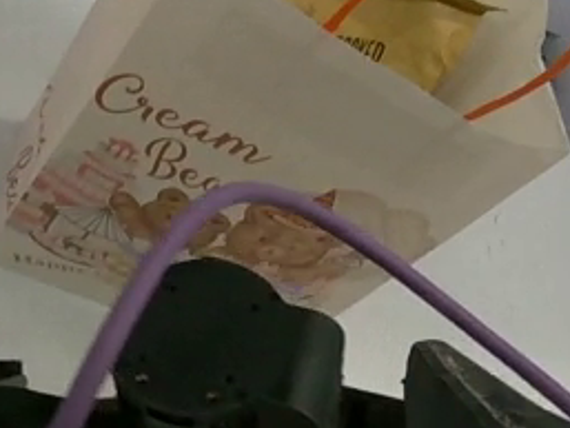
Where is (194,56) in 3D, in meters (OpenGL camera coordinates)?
(-0.039, 0.067, -0.373)

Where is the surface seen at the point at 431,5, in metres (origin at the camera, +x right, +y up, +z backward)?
(0.075, 0.107, -0.463)

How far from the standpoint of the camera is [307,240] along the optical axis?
46.7 centimetres

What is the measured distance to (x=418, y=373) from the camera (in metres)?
0.140

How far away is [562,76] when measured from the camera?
1085 mm

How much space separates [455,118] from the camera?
385 millimetres

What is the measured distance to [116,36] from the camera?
38.3 centimetres

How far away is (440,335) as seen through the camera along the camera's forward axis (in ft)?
2.371

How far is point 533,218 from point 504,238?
0.061m

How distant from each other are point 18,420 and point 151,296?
0.285ft

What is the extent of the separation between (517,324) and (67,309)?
0.426 m

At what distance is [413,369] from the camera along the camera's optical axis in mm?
143

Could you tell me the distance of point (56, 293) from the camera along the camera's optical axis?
1.752ft

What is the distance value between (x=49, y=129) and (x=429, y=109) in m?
0.202

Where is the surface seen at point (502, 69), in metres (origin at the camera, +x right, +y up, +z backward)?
(0.114, 0.075, -0.471)

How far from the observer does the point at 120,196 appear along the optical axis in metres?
0.454

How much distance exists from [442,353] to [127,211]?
350 millimetres
